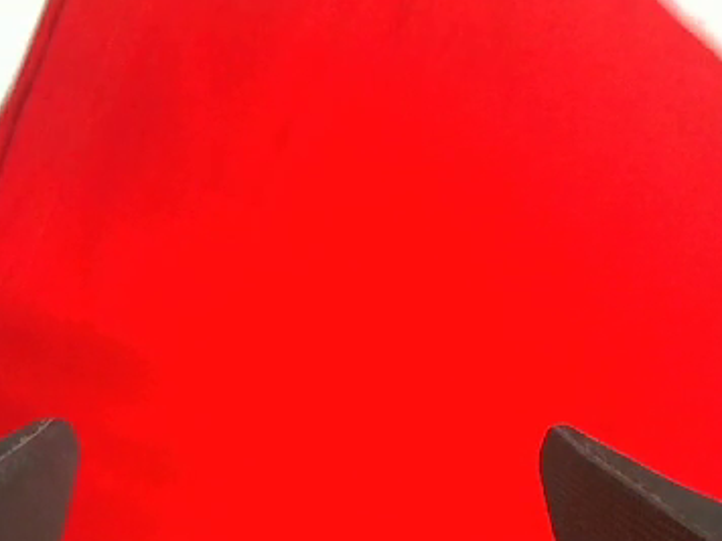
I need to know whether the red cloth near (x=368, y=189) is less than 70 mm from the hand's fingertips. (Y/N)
N
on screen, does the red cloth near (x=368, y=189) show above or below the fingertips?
above
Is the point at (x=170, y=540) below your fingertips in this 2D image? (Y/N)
Y
